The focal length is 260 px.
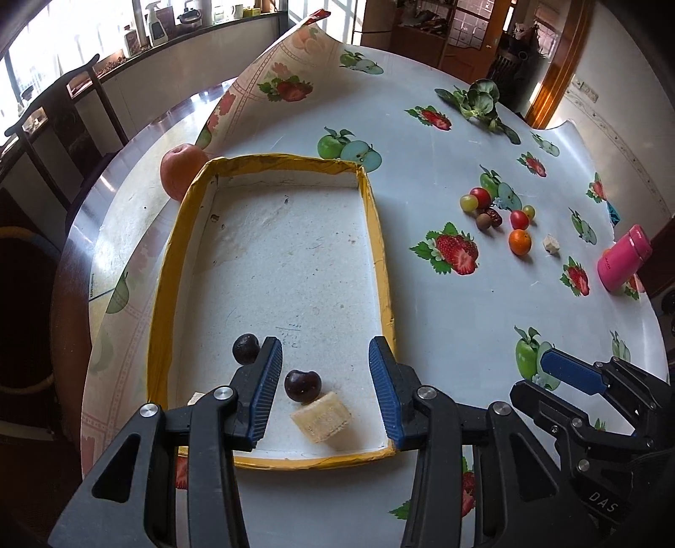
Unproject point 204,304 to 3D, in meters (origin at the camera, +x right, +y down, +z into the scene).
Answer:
(-0.114, 0.027, 0.227)

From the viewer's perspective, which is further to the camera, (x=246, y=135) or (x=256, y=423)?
(x=246, y=135)

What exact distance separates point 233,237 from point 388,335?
0.184m

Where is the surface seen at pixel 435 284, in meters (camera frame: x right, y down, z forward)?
(0.116, 0.009, 0.255)

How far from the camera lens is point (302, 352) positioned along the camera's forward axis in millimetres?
214

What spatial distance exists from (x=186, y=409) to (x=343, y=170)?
0.280 meters

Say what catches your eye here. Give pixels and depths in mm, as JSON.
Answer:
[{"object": "dark cherry", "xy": [301, 385], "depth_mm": 181}]

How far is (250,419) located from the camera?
70 mm

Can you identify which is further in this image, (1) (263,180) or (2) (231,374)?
(1) (263,180)

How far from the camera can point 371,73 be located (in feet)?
1.264

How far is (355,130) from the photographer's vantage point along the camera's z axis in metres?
0.341

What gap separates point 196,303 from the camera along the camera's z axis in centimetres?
22.7

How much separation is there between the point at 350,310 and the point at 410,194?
0.181 m

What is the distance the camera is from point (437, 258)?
27.1cm

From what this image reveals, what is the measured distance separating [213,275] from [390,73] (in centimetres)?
49.7

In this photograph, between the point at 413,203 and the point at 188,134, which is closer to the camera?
the point at 413,203

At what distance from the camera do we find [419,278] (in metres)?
0.258

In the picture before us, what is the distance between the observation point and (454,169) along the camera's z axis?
13.11 inches
